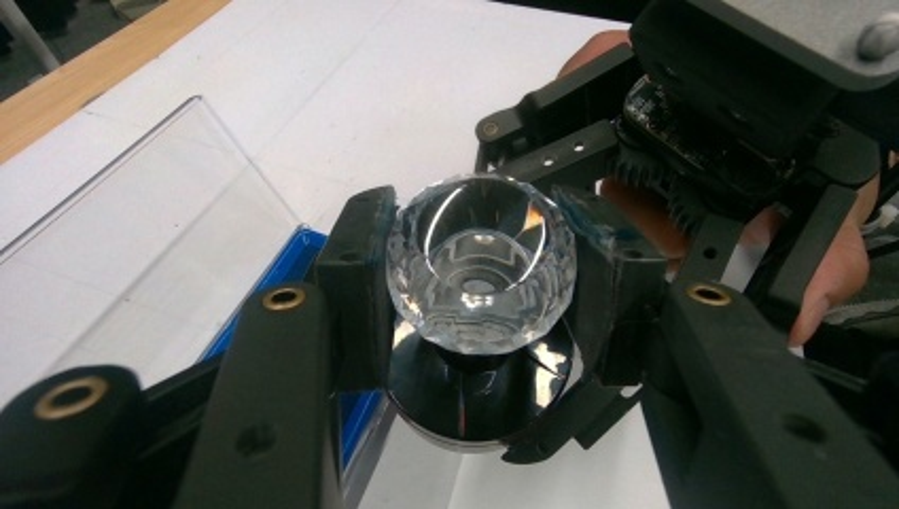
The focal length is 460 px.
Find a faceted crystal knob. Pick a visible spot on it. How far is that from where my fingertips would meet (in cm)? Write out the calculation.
Where the fingertips would meet: at (470, 235), depth ≈ 10.8 cm
Faceted crystal knob: at (482, 266), depth ≈ 9.4 cm
Ahead = object depth - fingertip depth = 9.4 - 10.8 = -1.4 cm
Right of the fingertips ≈ 0.2 cm
Down from the fingertips ≈ 0.7 cm
Distance = √(ahead² + right² + down²) = √((-1.4)² + 0.2² + 0.7²) = 1.6 cm
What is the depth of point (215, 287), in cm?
25.2
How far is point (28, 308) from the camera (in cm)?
16.4
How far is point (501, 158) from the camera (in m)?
0.158
